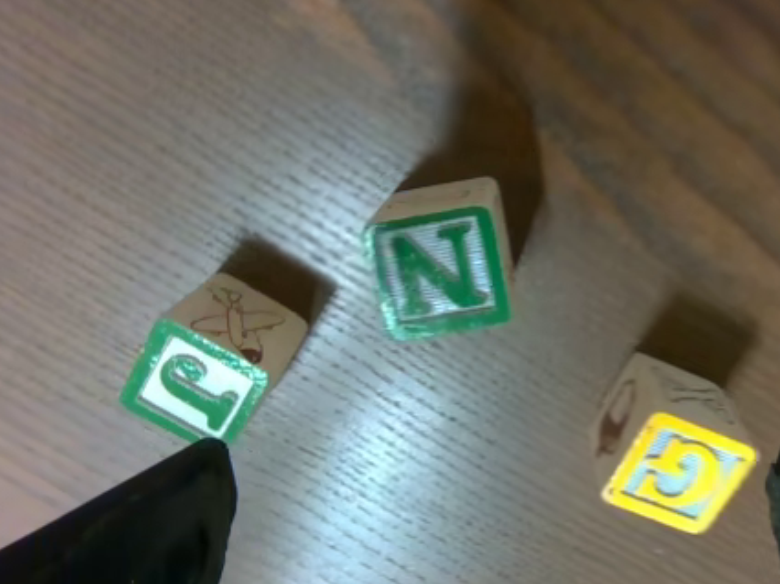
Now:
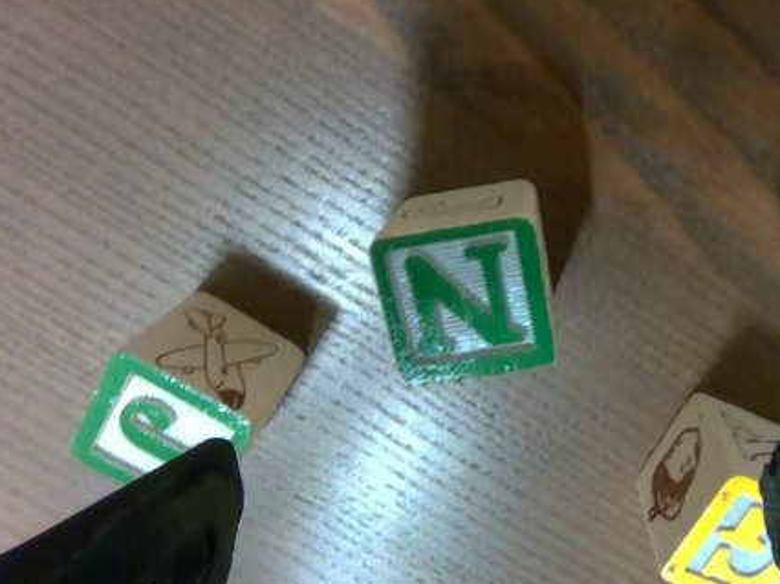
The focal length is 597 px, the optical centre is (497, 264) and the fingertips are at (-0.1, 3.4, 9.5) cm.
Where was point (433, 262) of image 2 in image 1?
[412, 242]
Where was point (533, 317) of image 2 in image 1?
[493, 285]
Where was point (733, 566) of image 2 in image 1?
[659, 488]
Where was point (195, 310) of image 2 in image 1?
[217, 287]
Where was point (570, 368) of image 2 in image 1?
[529, 334]
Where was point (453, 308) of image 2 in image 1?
[429, 278]
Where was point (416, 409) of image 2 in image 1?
[402, 370]
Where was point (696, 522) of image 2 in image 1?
[628, 452]
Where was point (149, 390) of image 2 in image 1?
[185, 349]
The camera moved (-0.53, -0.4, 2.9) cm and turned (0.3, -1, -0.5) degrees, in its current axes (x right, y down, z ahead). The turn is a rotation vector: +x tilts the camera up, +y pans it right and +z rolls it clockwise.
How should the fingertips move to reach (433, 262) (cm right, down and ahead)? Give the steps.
Match in image 1: (412, 242)
Lens distortion: small
With the camera's turn undone = (412, 242) rotated by (-0.3, 1, 0.5) degrees = (423, 244)
Disparity in y = 244 - 262 = -18 px
Pixels from centre = 244 - 264 = -20 px
Depth = (focal length * move down - pixels from centre * move ahead) / disparity = (597 * (-0.4) - (-20) * 2.9) / (-18) = (-238.8 - (-58)) / (-18) = -180.8 / (-18) = 10.0 cm
Right of the camera = (x - centre x) * depth / focal length = (433 - 497) * 10.0 / 597 = -1.1 cm
Down from the camera = (y - centre y) * depth / focal length = (262 - 264) * 10.0 / 597 = 0.0 cm
Offset = (right, down, depth) - fingertips = (-1.1, 0.0, 10.0) - (-0.1, 3.4, 9.5) = (-1.0, -3.4, 0.5) cm
Would the fingertips close on that exact spot? no
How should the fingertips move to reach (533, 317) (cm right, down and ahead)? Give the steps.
Match in image 1: (493, 285)
Lens distortion: small
With the camera's turn undone = (493, 285) rotated by (-0.3, 1, 0.5) degrees = (503, 288)
Disparity in x = 503 - 533 = -30 px
Pixels from centre = 503 - 497 = 6 px
Depth = (focal length * move right - pixels from centre * move ahead) / disparity = (597 * (-0.53) - 6 * 2.9) / (-30) = (-316.41 - 17.4) / (-30) = -333.81 / (-30) = 11.1 cm
Right of the camera = (x - centre x) * depth / focal length = (533 - 497) * 11.1 / 597 = 0.7 cm
Down from the camera = (y - centre y) * depth / focal length = (317 - 264) * 11.1 / 597 = 1.0 cm
Offset = (right, down, depth) - fingertips = (0.7, 1.0, 11.1) - (-0.1, 3.4, 9.5) = (0.8, -2.4, 1.6) cm
Would the fingertips close on that exact spot? no
